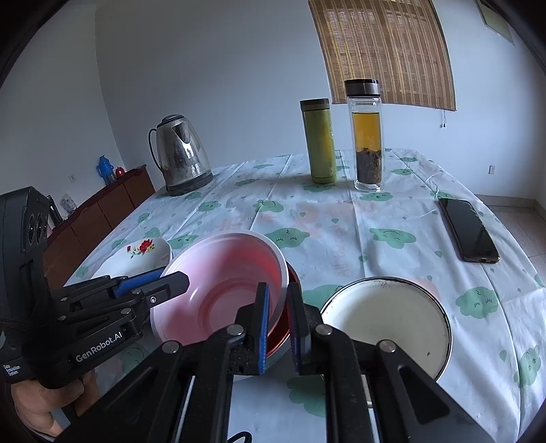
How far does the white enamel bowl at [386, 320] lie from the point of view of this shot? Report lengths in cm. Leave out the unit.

15

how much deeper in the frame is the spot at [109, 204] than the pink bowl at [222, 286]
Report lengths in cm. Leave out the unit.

144

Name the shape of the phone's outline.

rounded rectangle

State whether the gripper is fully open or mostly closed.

mostly closed

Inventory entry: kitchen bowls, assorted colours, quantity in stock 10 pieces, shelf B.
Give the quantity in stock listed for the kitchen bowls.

10 pieces

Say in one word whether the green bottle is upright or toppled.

upright

